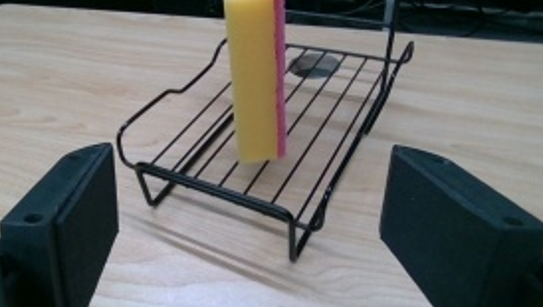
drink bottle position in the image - No drink bottle in view
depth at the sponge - 22.3 cm
